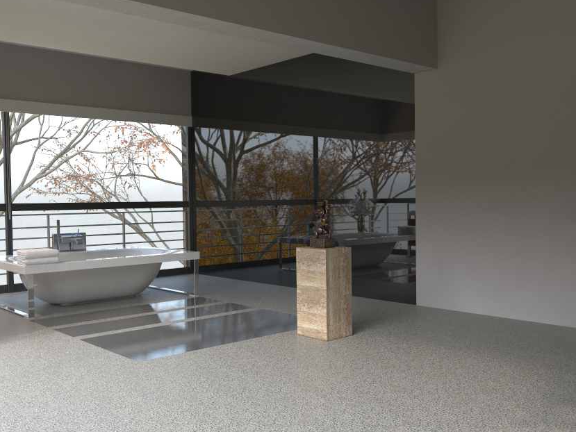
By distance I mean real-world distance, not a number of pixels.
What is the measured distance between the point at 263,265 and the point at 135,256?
6.58ft

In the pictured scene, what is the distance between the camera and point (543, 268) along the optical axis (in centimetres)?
524

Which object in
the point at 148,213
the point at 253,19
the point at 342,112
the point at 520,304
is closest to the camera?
the point at 253,19

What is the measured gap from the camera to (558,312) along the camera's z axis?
203 inches

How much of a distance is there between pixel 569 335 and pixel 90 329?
12.7 feet

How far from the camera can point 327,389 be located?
3.47 meters

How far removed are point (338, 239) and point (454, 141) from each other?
1.79m

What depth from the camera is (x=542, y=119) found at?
521 centimetres

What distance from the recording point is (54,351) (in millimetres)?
4449

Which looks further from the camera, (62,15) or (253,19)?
(62,15)

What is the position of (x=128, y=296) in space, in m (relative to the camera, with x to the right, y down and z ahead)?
(-1.79, 0.90, 6.89)

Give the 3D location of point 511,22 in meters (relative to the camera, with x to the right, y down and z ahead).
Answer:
(1.94, -1.68, 5.40)

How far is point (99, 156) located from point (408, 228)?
222 inches

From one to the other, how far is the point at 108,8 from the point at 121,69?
4.61 m

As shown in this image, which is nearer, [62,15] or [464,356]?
[464,356]

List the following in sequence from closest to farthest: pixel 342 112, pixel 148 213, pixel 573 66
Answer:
pixel 573 66 < pixel 342 112 < pixel 148 213

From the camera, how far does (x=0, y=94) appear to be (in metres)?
7.29

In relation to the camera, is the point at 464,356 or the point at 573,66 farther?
the point at 573,66

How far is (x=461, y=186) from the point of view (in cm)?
580

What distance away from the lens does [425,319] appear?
17.9ft

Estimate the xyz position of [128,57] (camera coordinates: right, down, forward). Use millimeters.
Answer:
(-1892, -1871, 7266)

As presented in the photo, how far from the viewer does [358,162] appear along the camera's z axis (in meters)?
6.73

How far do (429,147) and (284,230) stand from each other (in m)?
2.30
